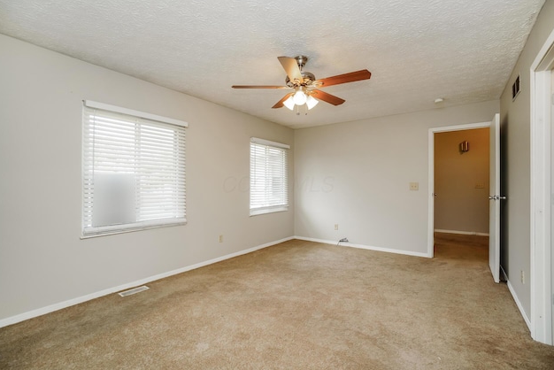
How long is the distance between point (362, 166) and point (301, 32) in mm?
3335

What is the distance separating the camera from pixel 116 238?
9.89ft

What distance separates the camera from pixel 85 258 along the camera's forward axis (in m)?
2.76

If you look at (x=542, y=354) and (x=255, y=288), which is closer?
(x=542, y=354)

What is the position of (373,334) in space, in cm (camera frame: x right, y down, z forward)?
(77, 119, 214)

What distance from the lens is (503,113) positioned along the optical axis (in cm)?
350

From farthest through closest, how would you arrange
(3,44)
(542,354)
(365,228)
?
1. (365,228)
2. (3,44)
3. (542,354)

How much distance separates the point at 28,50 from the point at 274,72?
2.30 m

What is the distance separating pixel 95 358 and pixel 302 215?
14.5ft

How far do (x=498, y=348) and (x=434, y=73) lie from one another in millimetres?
2674

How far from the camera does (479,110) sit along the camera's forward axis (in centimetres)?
405

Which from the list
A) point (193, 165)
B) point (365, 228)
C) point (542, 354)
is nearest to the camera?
point (542, 354)

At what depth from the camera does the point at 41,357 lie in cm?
186

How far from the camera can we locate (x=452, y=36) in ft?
7.49

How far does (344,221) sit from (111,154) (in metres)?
4.05

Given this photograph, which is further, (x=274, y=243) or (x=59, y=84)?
(x=274, y=243)

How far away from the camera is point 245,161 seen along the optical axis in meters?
4.73

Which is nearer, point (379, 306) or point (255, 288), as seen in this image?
point (379, 306)

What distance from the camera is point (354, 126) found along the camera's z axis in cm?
518

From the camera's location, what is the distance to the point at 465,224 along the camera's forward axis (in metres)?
6.34

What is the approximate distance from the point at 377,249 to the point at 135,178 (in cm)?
411

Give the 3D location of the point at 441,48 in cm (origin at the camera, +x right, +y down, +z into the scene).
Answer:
(152, -127, 248)

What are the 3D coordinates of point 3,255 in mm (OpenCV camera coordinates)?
(-2314, 597, 2283)
